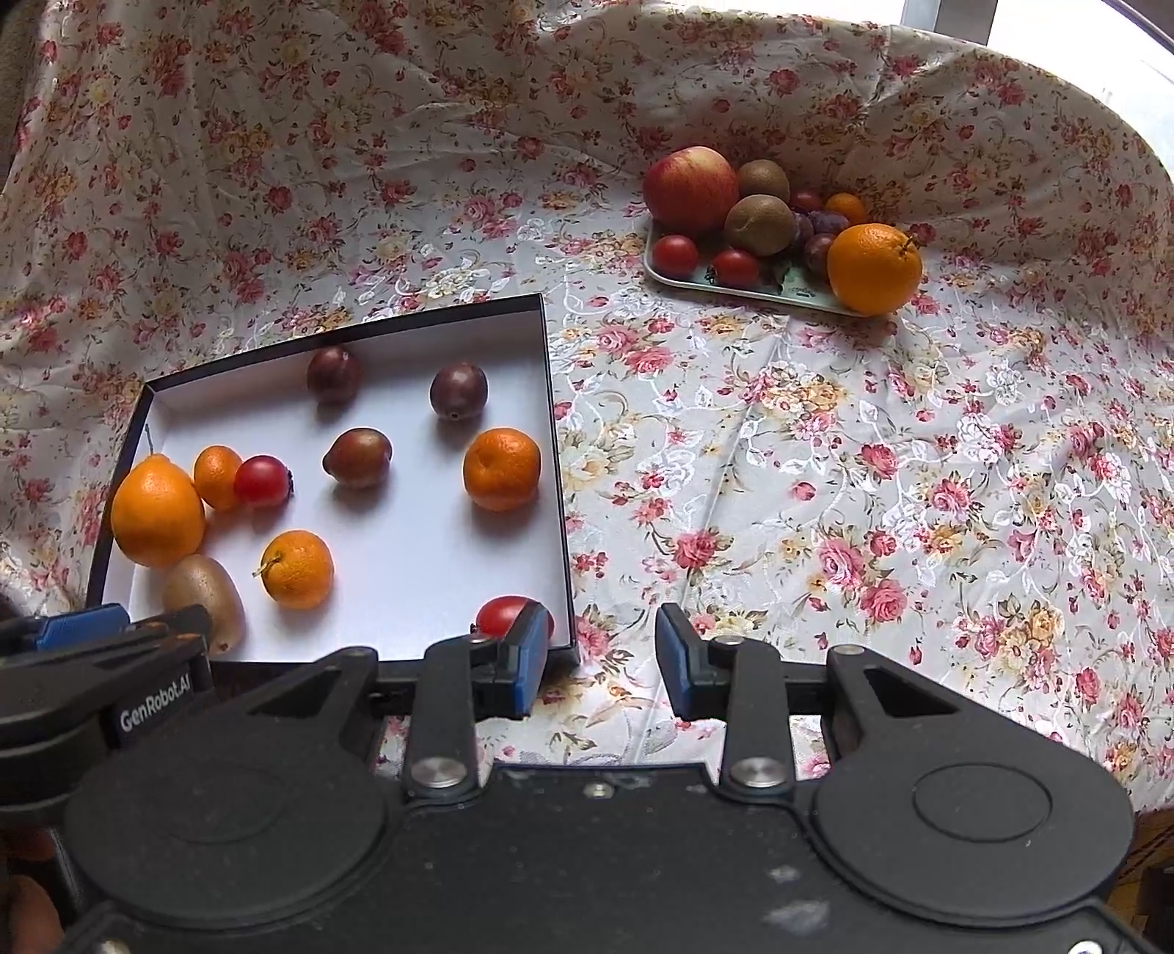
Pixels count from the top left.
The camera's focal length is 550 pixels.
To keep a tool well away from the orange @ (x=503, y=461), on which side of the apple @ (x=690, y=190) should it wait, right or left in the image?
Right.
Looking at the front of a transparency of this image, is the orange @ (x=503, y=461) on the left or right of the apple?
Left.
